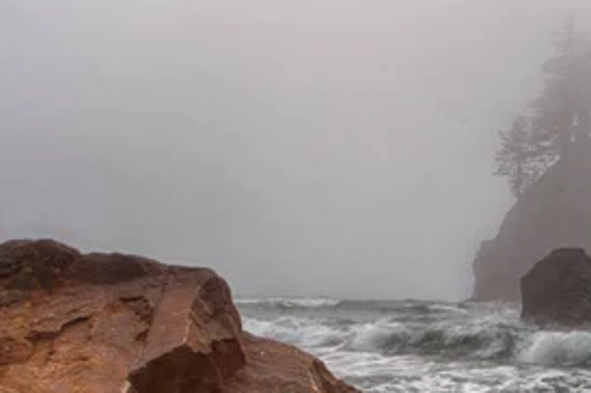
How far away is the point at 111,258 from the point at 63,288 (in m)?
0.27

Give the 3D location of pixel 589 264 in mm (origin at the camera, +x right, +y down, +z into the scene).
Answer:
(7777, 1807, 24949)

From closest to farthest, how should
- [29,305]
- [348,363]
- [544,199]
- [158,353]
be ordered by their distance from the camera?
[158,353] < [29,305] < [348,363] < [544,199]

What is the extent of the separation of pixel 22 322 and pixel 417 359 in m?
15.3

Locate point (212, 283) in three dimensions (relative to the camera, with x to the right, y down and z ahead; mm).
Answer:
(-383, 406, 4370)

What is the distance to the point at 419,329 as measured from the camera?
2272 centimetres

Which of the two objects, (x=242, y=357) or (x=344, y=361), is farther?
(x=344, y=361)

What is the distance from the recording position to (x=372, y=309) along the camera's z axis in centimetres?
3904

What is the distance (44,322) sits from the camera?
4.28 meters

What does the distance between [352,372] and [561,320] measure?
9.45m

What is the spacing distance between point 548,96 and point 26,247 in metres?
55.6

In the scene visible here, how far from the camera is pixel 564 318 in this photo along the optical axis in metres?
23.9

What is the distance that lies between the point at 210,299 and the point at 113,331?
18.0 inches

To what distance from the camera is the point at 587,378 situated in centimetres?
1462

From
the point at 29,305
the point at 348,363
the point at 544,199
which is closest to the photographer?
the point at 29,305

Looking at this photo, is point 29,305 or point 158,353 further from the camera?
point 29,305

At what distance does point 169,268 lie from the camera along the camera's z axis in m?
4.59

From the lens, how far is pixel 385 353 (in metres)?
20.9

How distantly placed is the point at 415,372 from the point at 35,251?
12.2m

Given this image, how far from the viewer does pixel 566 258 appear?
25352mm

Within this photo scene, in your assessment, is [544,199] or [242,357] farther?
[544,199]

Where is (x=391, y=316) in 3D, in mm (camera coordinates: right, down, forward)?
(3333, 4170, 32743)

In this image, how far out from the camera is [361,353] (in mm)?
21149
